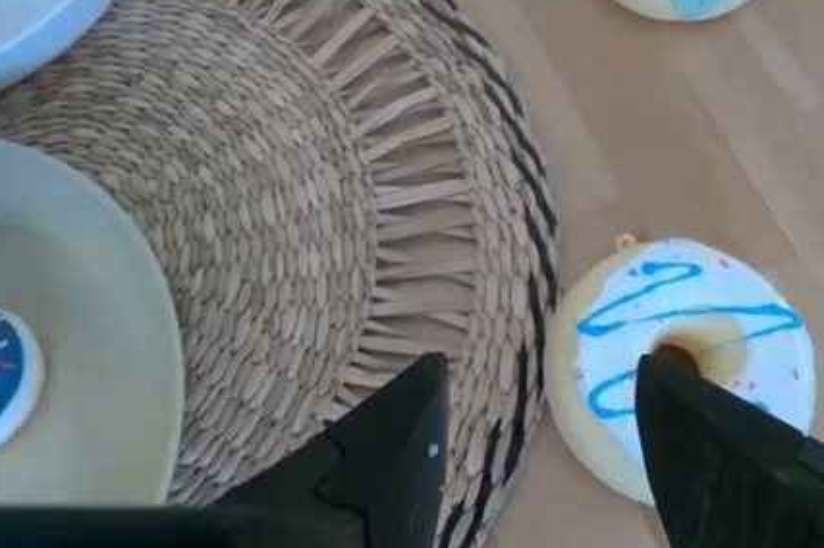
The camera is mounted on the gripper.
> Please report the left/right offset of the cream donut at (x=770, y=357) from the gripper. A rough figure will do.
right 7 cm
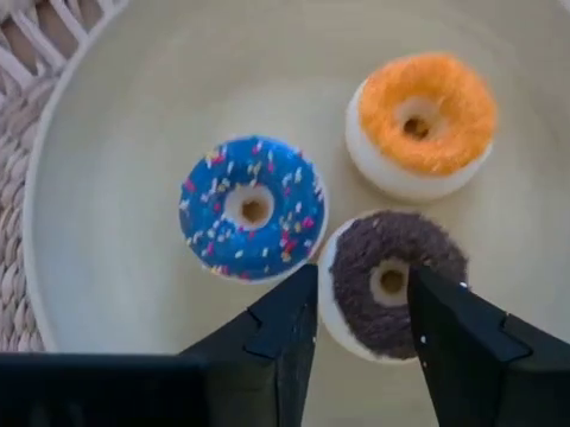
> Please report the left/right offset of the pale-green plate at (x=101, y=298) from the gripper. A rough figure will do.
left 8 cm
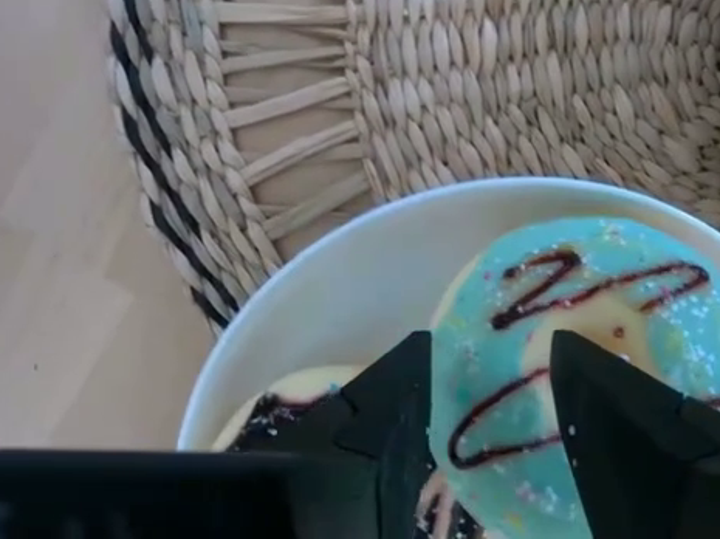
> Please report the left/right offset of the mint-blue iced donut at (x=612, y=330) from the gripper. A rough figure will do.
right 3 cm
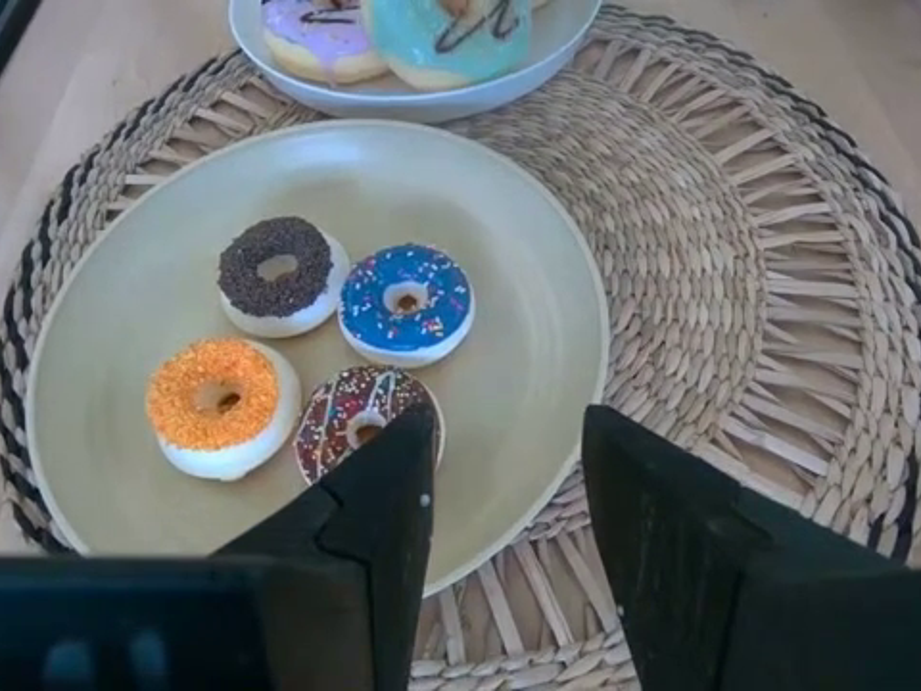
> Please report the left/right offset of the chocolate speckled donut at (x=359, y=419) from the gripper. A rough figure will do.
left 4 cm
